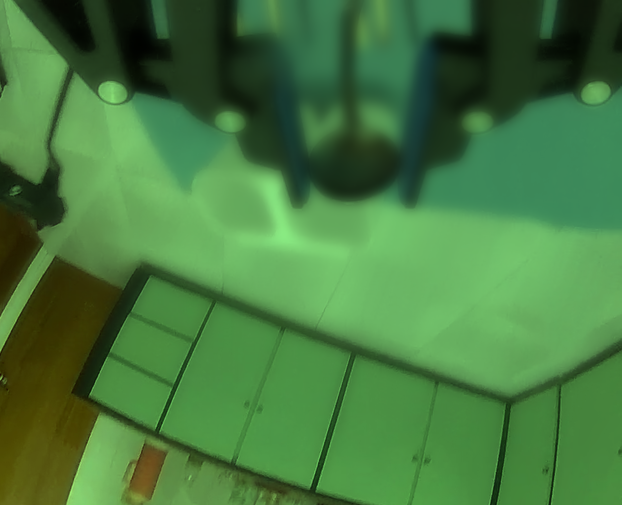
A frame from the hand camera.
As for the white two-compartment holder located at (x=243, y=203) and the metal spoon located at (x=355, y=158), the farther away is the white two-compartment holder.
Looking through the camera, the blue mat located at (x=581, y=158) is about 0.296 m away.
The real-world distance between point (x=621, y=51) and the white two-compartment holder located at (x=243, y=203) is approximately 0.332 m.
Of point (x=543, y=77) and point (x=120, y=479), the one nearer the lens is point (x=543, y=77).
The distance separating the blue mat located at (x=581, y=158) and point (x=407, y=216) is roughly 0.858 m.
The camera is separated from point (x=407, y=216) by 1.153 m.
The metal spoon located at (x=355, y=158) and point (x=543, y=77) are 0.074 m apart.
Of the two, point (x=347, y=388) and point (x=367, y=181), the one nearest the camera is point (x=367, y=181).
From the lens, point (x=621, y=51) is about 0.048 m away.
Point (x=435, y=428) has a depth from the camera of 1.762 m.
